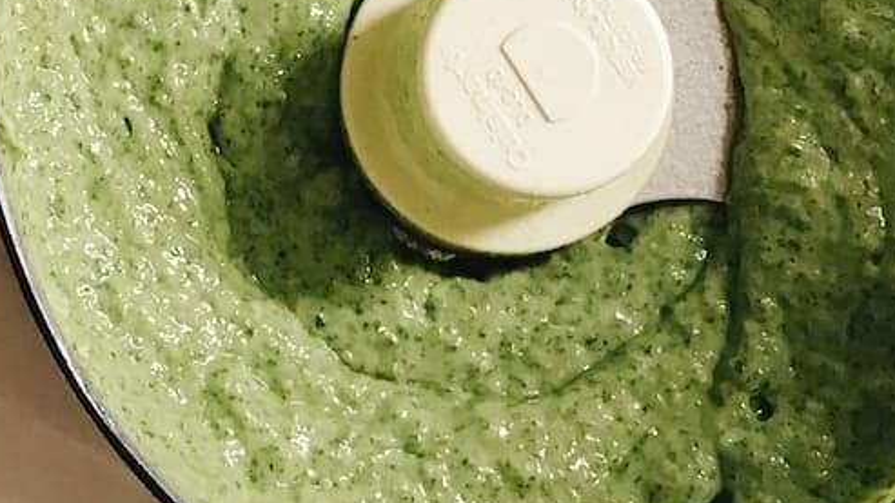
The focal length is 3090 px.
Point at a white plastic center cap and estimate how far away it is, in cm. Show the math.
Pixel: (507, 89)
Edge pixels: (347, 55), (668, 126)
Size in the image = √((668 − 347)² + (126 − 55)²) = 329 px
True size ≈ 5.3 cm
Depth = focal length × true size / size in the image = 3090 × 5.3 / 329 = 49.8 cm
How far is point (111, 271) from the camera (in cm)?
51.1
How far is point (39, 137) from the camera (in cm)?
50.0
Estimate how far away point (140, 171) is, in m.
0.52
